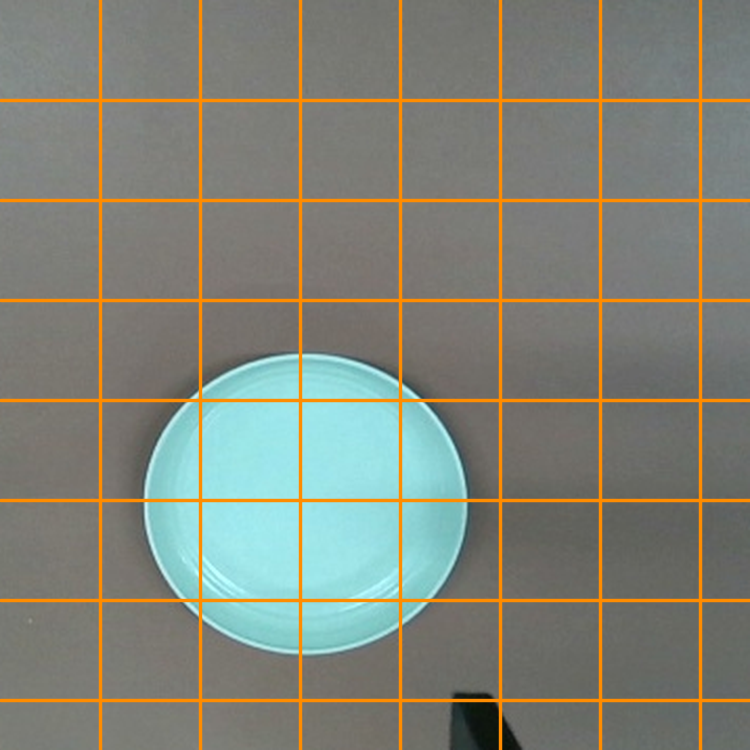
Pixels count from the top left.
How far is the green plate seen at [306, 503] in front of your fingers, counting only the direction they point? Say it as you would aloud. Fourteen inches.
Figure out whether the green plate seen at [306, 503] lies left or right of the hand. Right.
